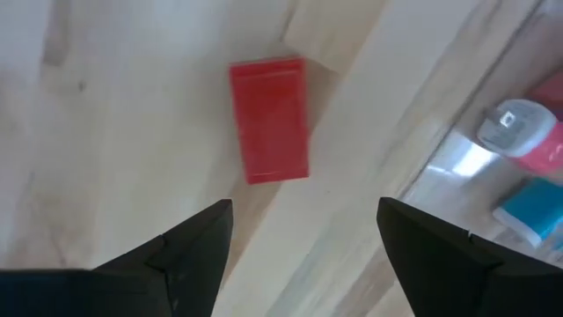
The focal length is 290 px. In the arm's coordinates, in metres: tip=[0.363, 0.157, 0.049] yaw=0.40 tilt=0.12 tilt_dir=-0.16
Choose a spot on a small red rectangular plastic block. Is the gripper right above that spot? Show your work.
Small red rectangular plastic block: pixel (269, 119)
Spot straight below the gripper: (292, 157)
Error right in the picture ≈ -0.012 m
Error up in the picture ≈ 0.023 m
Picture right, in the arm's axes = (cos(yaw), sin(yaw)) = (cos(0.40), sin(0.40)) = (0.921, 0.389)
Picture up, in the arm's axes = (-sin(yaw), cos(yaw)) = (-0.389, 0.921)
Move = error right × picture right + error up × picture up = -0.012 × (0.921, 0.389) + 0.023 × (-0.389, 0.921) = (-0.020, 0.017) m
New position = tip + move = (0.363, 0.157) + (-0.020, 0.017) = (0.343, 0.174) m
Length of the move = √((-0.020)² + 0.017²) = 0.026 m
Lined up (within 0.02 m)? 0.026 ≥ 0.02, so no
